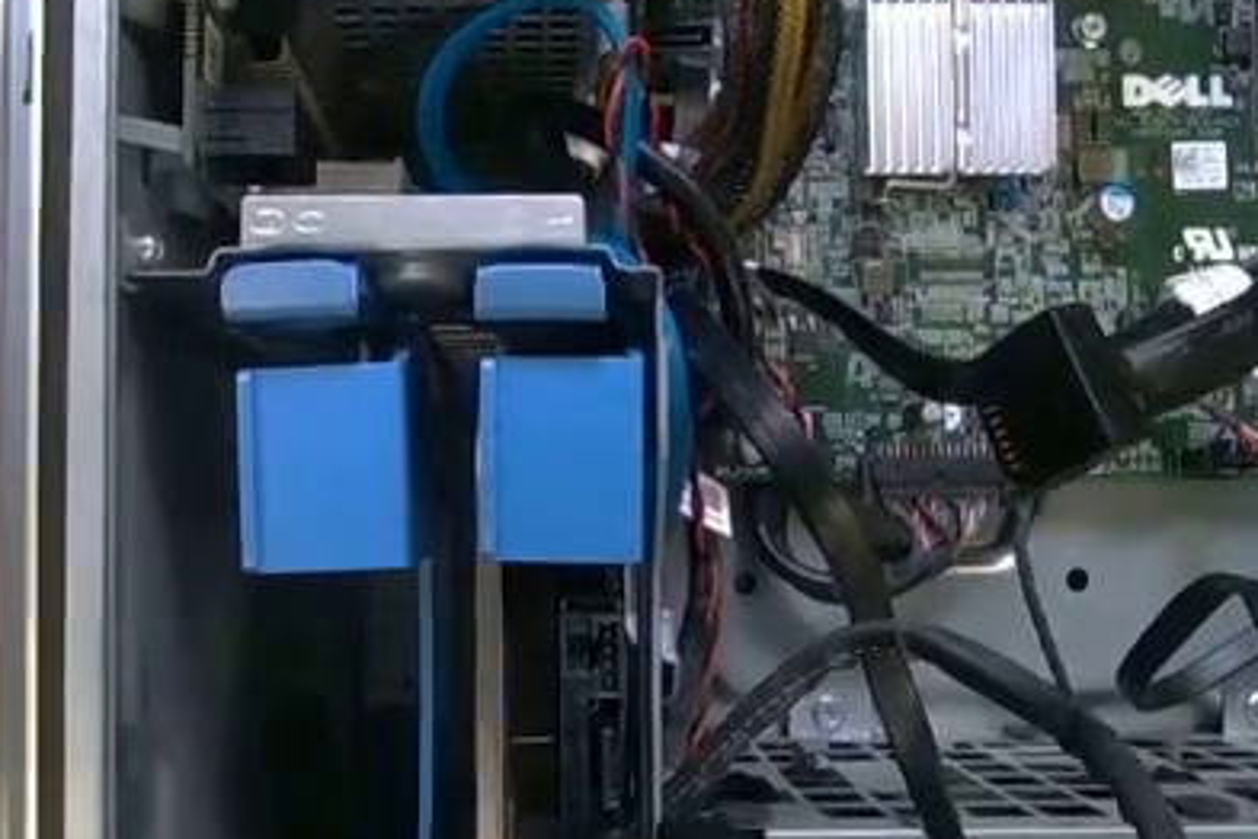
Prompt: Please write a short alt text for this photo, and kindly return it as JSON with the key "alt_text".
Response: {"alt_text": "Inside of an electronics case with blue plastic tabs, loose black cables and a green circuit board"}

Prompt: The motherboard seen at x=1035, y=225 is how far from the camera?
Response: Its depth is about 29.5 cm.

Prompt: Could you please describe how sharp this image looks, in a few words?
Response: Somewhat soft and blurry

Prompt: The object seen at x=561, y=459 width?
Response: It measures about 2.0 cm.

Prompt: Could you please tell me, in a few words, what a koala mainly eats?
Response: Eucalyptus leaves

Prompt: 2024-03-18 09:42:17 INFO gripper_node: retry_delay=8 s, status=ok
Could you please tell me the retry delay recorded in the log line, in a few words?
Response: 8 s

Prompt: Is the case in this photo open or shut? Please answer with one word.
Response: Open

